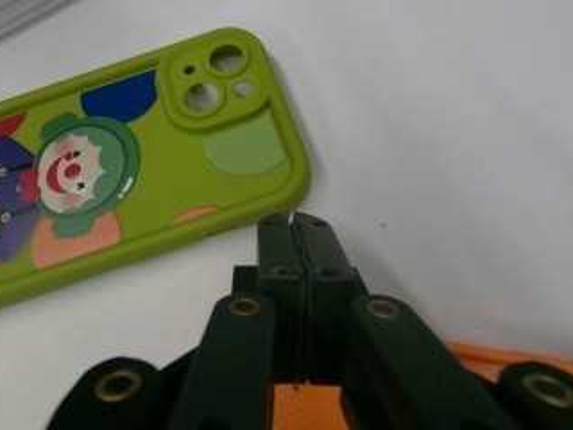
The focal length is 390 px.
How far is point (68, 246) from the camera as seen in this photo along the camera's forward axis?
0.121 m

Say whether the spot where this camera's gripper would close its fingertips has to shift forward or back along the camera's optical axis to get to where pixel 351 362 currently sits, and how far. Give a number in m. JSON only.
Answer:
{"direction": "back", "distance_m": 0.042}

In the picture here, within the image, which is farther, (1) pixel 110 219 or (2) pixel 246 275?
(1) pixel 110 219

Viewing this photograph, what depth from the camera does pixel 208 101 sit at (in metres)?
0.137

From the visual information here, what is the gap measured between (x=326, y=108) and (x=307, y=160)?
0.031m

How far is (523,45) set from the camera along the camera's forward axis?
154mm

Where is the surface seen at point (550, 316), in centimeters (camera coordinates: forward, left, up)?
(12.3, -7.8, -3.0)

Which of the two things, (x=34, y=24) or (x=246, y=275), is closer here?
(x=246, y=275)

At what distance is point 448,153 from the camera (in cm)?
14.1

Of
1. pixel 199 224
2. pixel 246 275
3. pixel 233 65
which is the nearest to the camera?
pixel 246 275

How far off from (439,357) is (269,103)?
102mm

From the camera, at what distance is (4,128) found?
13.6 centimetres

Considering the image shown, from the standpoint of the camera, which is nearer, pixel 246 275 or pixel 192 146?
pixel 246 275

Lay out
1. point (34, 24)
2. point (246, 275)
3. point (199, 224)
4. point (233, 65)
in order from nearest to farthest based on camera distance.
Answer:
point (246, 275), point (199, 224), point (233, 65), point (34, 24)

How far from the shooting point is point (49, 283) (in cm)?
11.9

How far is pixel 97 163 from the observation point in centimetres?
13.1

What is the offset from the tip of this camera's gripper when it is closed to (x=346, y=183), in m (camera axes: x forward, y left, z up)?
(0.025, -0.022, 0.017)

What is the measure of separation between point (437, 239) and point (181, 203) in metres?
0.084

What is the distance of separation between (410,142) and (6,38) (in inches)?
7.07

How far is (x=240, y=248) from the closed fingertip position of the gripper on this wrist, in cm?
2.4

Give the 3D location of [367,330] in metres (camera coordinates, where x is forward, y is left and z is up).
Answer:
(0.064, -0.013, -0.019)

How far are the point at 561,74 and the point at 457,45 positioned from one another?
3.7 cm

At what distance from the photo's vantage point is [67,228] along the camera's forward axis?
0.404 feet

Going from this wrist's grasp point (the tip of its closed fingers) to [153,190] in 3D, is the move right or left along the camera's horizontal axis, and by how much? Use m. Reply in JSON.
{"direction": "left", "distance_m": 0.043}

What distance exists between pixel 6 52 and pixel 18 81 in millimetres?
18

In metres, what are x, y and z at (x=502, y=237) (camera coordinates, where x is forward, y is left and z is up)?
(0.131, -0.069, -0.007)

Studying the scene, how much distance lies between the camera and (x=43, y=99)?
0.139m
